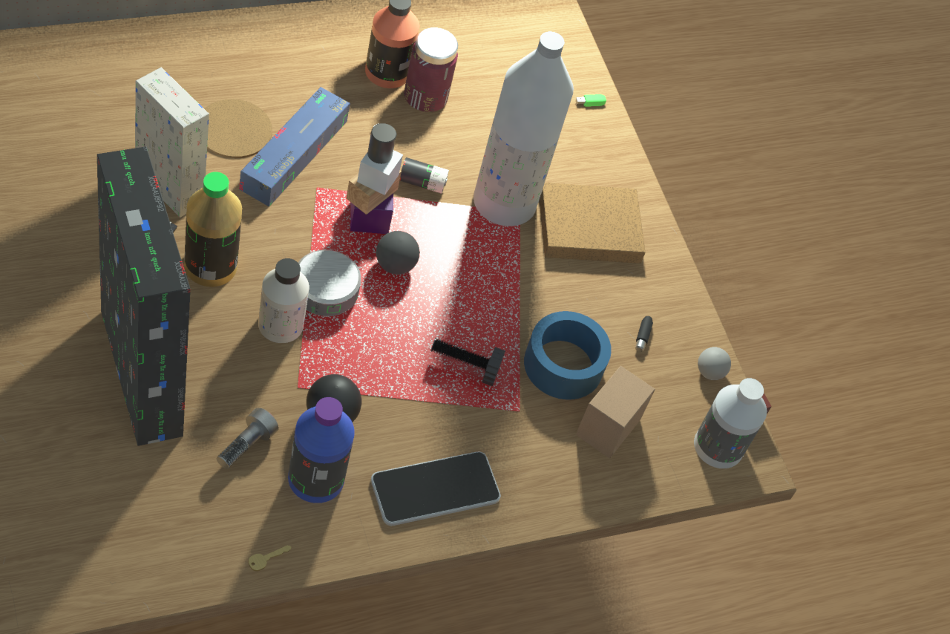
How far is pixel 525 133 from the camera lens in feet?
6.745

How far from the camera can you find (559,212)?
220.5 cm

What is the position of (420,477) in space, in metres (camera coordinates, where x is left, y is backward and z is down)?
(0.065, -1.955, 0.192)

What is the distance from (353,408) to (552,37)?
510 millimetres

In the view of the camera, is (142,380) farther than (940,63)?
No

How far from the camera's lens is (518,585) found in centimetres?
287.7

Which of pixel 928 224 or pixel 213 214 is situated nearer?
pixel 213 214

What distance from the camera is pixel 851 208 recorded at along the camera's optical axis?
352.7 centimetres

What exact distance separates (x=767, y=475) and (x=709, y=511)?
92 millimetres

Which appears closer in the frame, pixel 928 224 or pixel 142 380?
pixel 142 380

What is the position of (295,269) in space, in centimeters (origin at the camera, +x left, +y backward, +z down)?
(21.5, -196.0, -5.7)

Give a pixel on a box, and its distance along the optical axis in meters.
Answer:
[591, 223], 2.204 meters

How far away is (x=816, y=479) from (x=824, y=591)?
23.3 centimetres

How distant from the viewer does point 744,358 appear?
324.7cm

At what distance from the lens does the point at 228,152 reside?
7.202 feet

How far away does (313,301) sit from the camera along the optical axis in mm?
2048

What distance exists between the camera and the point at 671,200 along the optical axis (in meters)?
3.453

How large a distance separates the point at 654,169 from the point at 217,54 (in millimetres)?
1412
